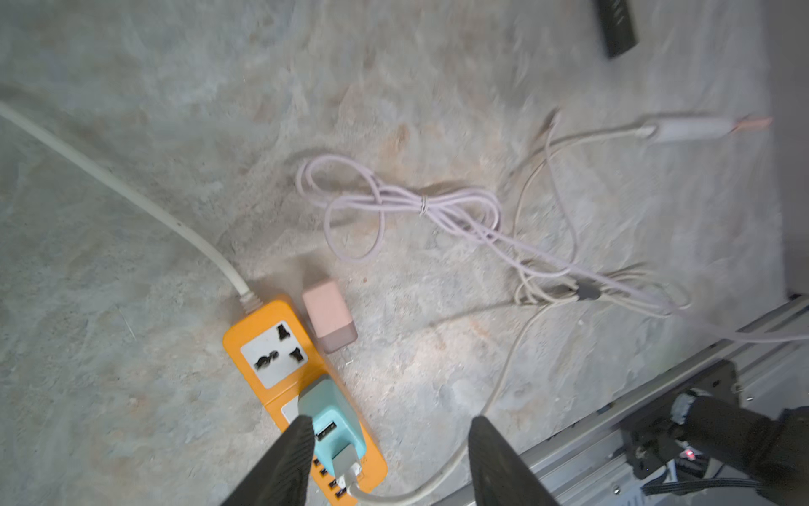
Are you pointing at the pinkish-brown USB adapter block at pixel (330, 315) closely enough that the miss is under 30 millimeters? (yes/no)
=> No.
In the approach direction, what's the distance between the fingertips and the pinkish-brown USB adapter block at pixel (330, 315)? [millimeters] Roughly is fine.
=> 96 millimeters.
